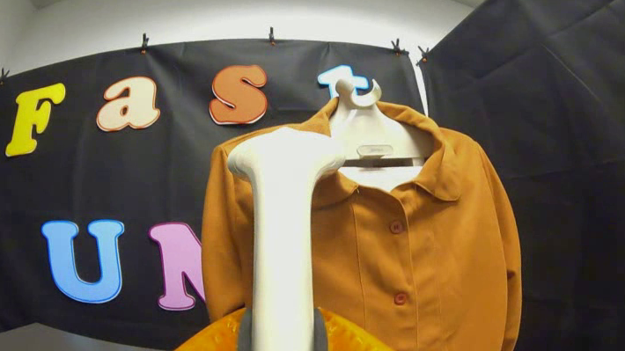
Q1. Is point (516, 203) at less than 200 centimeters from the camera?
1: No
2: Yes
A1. 2

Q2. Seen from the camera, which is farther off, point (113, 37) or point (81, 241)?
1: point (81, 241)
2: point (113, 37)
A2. 2

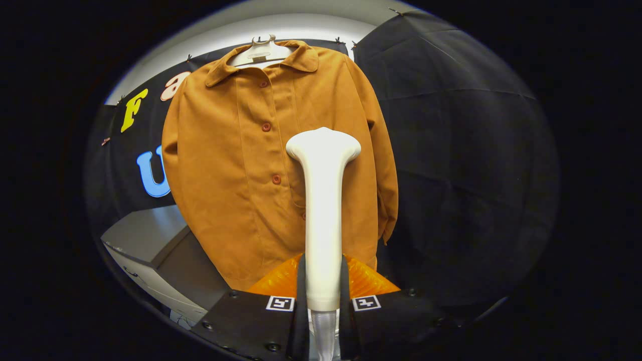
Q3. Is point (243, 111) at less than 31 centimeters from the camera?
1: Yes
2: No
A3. 1

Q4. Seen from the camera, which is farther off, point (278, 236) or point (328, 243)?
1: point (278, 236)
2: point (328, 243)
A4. 1

